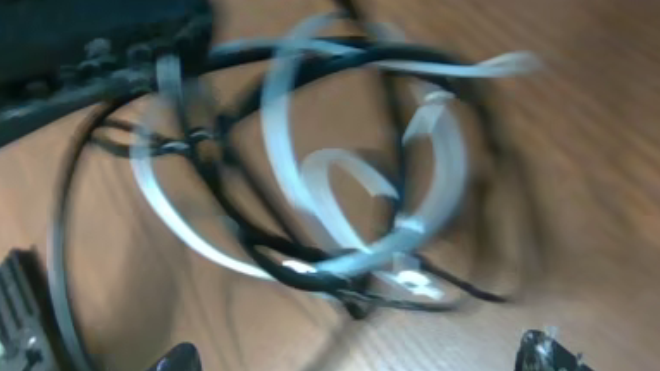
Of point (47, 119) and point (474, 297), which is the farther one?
point (474, 297)

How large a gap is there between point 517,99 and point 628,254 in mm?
124

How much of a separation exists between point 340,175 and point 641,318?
0.226 m

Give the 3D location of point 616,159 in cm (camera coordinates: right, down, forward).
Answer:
(17.2, -1.6, 33.0)

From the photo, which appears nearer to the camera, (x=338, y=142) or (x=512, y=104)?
(x=512, y=104)

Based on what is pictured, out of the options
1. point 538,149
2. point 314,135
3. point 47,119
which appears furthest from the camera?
point 314,135

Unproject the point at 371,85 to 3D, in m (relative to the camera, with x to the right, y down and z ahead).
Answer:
(0.033, -0.079, 0.445)

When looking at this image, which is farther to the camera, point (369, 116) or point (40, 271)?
point (40, 271)

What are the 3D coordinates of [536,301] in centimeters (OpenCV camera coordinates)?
(12.4, 6.9, 33.0)

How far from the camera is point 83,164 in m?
0.618

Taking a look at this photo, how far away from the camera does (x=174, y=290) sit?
19.23 inches

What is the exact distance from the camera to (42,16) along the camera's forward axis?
0.334 feet

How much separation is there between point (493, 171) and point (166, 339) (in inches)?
12.00

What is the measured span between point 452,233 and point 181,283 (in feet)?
0.806

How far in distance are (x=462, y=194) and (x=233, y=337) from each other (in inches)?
8.30

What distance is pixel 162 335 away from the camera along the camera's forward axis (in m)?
0.481

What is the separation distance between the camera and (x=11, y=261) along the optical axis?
1.979ft

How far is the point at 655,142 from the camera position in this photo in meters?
0.322

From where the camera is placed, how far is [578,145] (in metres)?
0.345

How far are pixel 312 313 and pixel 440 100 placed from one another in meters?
0.181

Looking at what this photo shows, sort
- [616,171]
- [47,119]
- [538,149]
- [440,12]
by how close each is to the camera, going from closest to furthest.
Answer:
[47,119]
[616,171]
[538,149]
[440,12]

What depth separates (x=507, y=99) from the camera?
1.244ft

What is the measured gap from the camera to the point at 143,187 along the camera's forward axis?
0.542m
